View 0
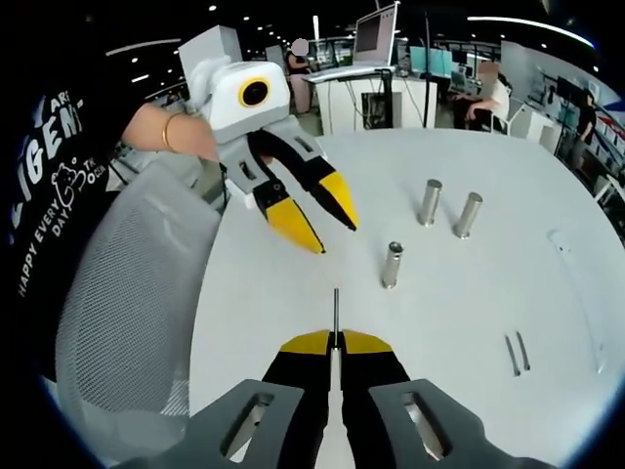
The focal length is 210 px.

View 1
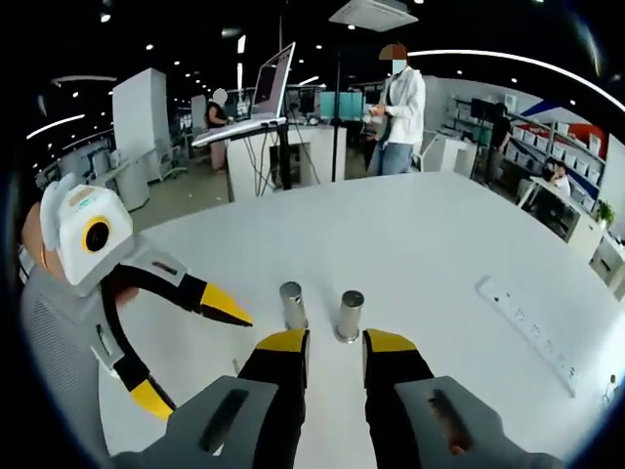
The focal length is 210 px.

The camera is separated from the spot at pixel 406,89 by 97 cm.
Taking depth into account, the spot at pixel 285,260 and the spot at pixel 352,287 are 11 cm apart.
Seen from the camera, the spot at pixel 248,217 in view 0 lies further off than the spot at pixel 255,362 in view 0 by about 15 cm.
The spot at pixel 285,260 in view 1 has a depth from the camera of 30 cm.
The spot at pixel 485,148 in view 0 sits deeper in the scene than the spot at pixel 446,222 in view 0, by 15 cm.
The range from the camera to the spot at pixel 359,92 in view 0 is 152 cm.
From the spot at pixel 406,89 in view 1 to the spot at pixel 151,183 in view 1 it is 460 cm.
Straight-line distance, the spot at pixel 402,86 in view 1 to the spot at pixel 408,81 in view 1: 6 cm.
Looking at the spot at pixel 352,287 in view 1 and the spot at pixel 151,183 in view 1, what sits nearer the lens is the spot at pixel 352,287 in view 1.
